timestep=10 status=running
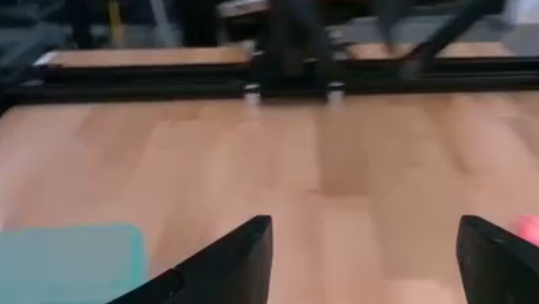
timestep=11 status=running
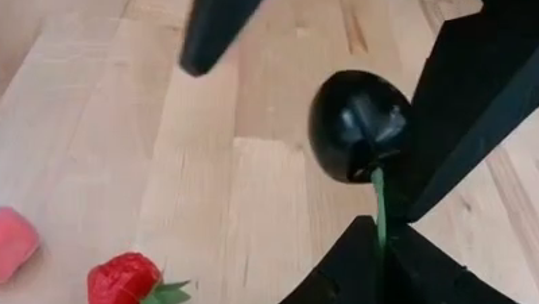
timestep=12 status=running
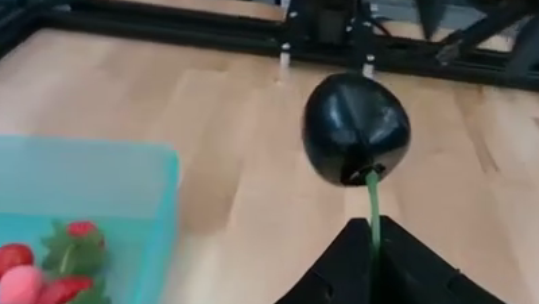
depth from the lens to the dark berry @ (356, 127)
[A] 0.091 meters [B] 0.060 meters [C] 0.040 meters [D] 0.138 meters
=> A
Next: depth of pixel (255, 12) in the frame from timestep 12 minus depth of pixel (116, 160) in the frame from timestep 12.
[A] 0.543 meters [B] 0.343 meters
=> B
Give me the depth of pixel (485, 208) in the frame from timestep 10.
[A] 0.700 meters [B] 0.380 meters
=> B
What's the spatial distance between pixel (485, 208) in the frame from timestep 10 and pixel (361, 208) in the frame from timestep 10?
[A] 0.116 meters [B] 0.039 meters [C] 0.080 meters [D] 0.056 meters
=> A
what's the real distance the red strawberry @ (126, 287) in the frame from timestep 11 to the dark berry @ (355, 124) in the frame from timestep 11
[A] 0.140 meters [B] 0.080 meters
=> A
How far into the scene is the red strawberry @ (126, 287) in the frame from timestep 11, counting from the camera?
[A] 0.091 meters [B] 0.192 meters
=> B
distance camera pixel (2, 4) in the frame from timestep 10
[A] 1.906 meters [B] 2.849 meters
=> B
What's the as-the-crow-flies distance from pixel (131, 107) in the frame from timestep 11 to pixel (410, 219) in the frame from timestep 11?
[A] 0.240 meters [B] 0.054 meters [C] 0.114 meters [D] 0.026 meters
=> A
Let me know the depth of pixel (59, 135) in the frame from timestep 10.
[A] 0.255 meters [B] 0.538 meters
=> B
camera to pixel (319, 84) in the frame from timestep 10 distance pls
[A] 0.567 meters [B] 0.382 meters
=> A
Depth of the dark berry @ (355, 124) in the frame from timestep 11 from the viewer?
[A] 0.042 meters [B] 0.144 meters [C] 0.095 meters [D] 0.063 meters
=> C
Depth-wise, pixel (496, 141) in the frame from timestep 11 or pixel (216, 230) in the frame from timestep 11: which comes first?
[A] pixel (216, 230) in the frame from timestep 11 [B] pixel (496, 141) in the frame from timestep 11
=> B
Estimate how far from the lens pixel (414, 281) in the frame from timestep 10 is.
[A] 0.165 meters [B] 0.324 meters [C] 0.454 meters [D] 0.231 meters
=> B
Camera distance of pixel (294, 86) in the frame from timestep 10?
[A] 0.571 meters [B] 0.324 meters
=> A
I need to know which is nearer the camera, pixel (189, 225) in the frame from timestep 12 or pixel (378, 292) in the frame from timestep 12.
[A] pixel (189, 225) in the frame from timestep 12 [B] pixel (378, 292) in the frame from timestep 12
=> B
